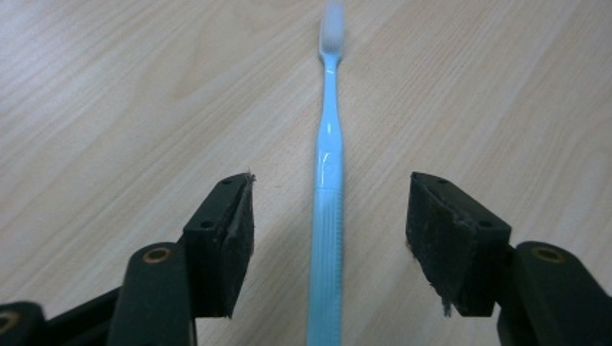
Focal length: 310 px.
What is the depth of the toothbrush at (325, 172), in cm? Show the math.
Real size ≈ 1.2 cm
Edge pixels: (315, 172), (342, 173)
Size in the image = √((342 - 315)² + (173 - 172)²) = 27 px
Distance from the camera = focal length · real size / size in the image = 310 · 1.2 / 27 = 13.8 cm
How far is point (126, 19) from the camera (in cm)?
17.6
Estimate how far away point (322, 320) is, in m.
0.12
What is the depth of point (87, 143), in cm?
14.9
